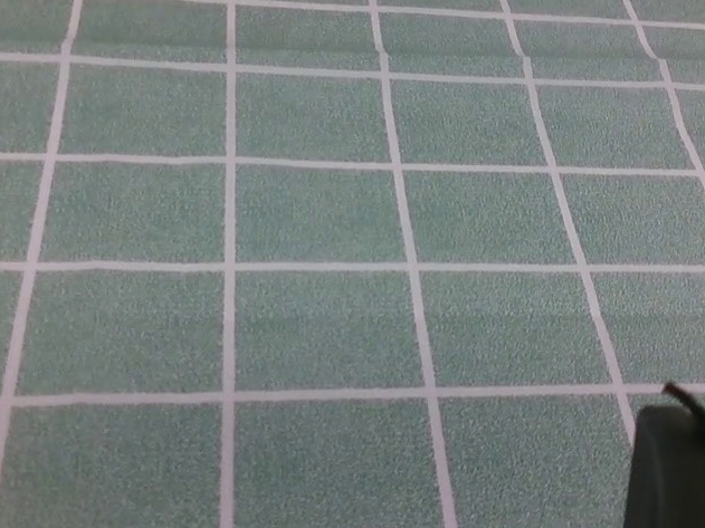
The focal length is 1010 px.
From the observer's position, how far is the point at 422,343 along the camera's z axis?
24.8cm

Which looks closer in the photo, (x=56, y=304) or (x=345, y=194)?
(x=56, y=304)

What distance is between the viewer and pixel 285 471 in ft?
0.73

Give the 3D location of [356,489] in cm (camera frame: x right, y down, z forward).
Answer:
(0.1, 4.9, 22.2)

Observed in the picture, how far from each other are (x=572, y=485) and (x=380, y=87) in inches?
5.44

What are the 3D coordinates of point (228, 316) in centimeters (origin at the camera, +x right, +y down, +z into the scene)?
(-3.0, 1.3, 24.7)

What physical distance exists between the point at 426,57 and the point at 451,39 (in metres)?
0.01

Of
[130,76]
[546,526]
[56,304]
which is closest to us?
[546,526]

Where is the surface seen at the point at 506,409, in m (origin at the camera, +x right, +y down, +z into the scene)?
(0.037, 0.034, 0.239)

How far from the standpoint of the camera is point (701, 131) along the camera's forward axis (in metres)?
0.31

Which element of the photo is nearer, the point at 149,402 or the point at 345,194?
the point at 149,402

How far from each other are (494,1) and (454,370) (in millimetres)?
158

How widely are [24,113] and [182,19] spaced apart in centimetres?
6.3

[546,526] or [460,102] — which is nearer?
[546,526]

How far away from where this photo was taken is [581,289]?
0.27m

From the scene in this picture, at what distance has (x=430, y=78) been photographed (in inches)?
12.40

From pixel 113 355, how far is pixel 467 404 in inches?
3.27

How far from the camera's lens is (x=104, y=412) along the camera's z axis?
22.7 cm

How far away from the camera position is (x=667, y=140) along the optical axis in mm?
309

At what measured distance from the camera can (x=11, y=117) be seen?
0.28m

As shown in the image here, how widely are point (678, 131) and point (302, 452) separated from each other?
0.17m

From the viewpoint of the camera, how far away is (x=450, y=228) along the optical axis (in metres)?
0.27

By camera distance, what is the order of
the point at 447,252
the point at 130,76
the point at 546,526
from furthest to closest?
the point at 130,76 > the point at 447,252 > the point at 546,526
